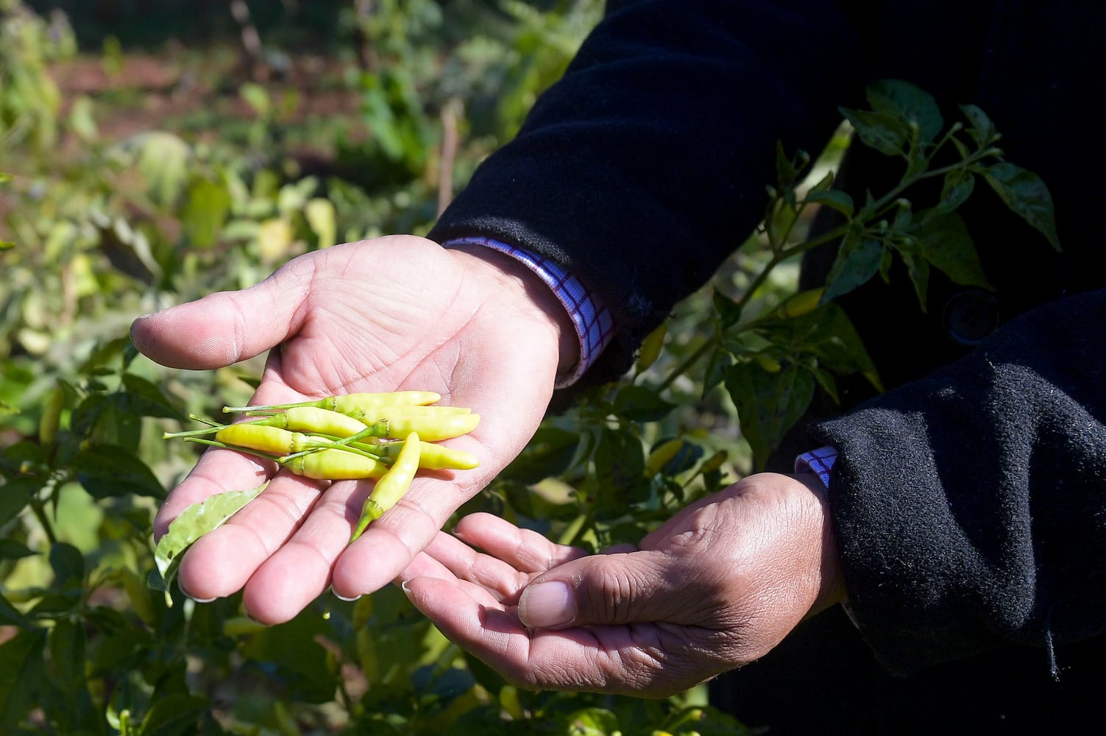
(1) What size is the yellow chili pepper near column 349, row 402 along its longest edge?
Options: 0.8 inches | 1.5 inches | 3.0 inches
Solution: 3.0 inches
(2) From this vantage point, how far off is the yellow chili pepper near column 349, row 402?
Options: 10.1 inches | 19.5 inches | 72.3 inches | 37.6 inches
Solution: 19.5 inches
